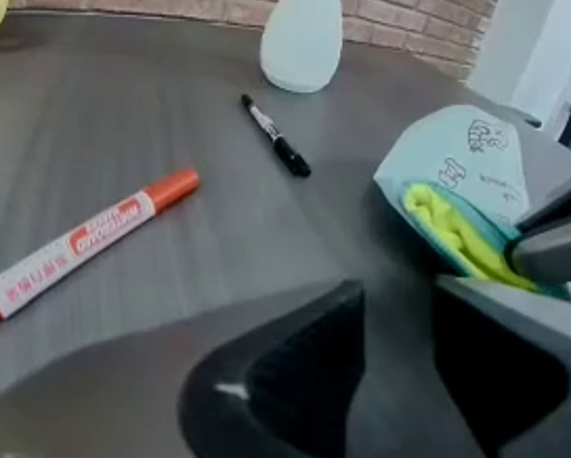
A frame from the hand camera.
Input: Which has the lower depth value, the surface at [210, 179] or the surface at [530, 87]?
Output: the surface at [210, 179]
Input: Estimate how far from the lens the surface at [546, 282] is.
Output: 13.5 centimetres
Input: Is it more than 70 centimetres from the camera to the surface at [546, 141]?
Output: no
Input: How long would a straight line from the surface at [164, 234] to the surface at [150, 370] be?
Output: 8.1 centimetres
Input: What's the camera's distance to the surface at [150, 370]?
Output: 15.1 centimetres
